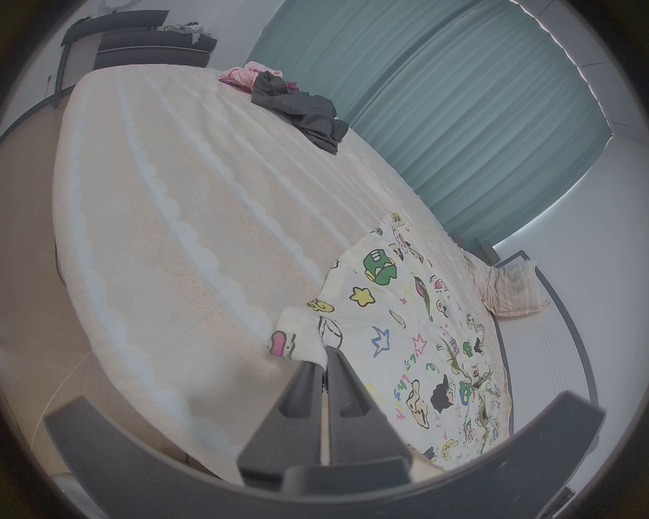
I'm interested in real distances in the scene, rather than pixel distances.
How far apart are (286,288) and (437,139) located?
64.83 inches

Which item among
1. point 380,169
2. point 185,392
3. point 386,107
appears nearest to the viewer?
point 185,392

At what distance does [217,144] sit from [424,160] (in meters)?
1.558

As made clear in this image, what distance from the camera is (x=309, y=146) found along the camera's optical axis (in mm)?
365

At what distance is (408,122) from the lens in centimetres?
109.5

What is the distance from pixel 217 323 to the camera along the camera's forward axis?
9.8 centimetres

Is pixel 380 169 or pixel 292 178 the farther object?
pixel 380 169

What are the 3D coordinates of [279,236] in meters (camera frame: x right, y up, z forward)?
(-0.043, 0.023, 0.169)

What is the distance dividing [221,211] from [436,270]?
48.3 cm

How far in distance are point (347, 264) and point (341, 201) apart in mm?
142

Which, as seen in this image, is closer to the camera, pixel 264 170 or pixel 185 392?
pixel 185 392

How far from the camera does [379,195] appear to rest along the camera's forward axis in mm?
454

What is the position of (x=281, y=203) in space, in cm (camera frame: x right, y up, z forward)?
(-5.0, 6.6, 19.8)

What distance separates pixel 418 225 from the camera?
569 mm

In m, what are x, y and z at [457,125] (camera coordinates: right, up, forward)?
(1.040, 1.047, 0.936)

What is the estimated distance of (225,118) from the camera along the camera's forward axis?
23.2cm

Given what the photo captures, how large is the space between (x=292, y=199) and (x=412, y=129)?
1521 millimetres

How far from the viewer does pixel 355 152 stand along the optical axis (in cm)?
62.4

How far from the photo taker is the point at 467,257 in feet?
3.292

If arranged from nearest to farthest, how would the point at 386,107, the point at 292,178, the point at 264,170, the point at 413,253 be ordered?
the point at 264,170 < the point at 292,178 < the point at 413,253 < the point at 386,107

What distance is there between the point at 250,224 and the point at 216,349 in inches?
4.33

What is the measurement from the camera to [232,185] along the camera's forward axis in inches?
6.55
